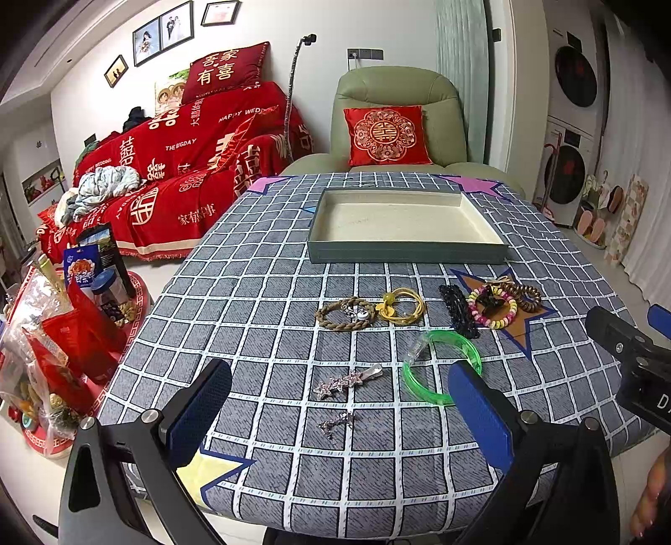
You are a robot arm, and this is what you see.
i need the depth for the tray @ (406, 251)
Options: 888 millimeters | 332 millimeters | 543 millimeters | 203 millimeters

332 millimeters

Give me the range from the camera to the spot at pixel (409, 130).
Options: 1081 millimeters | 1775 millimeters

1081 millimeters

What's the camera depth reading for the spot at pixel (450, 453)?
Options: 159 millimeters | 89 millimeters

159 millimeters

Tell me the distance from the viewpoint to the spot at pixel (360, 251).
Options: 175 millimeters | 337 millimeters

337 millimeters

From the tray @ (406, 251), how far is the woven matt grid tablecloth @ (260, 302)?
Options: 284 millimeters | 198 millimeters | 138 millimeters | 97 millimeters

198 millimeters

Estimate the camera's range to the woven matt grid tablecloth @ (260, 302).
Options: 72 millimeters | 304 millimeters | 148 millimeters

304 millimeters

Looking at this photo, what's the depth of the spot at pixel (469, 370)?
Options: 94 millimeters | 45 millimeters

94 millimeters

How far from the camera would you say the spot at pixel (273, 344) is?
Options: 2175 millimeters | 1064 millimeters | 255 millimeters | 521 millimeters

255 millimeters

